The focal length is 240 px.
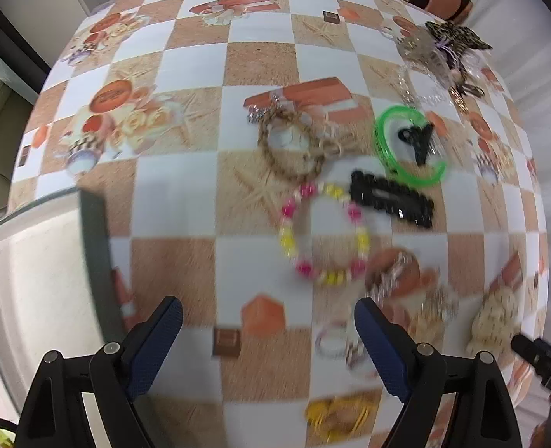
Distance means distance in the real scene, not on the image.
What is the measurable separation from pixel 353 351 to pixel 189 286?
13.1 cm

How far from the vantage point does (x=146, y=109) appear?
0.17m

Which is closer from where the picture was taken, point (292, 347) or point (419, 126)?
point (292, 347)

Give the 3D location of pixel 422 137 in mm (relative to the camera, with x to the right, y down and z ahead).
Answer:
(124, -74, 166)

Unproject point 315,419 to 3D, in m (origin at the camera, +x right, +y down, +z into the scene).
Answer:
(0.033, 0.152, 0.140)

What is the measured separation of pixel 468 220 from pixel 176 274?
0.27 m

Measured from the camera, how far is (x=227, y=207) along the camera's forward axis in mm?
164

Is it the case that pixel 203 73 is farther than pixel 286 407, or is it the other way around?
pixel 203 73

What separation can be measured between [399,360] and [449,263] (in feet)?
0.54

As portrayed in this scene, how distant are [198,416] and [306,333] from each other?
0.11 m

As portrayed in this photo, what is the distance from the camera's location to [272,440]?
14.0 centimetres

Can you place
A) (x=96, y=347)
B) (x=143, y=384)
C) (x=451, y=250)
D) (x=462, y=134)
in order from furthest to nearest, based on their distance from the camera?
1. (x=462, y=134)
2. (x=451, y=250)
3. (x=96, y=347)
4. (x=143, y=384)

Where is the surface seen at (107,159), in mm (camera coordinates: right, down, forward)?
(-141, -56, 161)

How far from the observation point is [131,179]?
16.1cm

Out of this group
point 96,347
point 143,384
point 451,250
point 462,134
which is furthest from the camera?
point 462,134

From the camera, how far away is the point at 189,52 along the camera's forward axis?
181mm

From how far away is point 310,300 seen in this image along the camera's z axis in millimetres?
160

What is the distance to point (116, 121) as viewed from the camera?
0.543ft

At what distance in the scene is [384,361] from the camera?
71 millimetres

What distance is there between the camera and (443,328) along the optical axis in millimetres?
166

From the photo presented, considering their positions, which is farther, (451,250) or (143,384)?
(451,250)

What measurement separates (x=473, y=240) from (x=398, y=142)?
0.13 meters

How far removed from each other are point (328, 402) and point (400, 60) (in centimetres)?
35.4
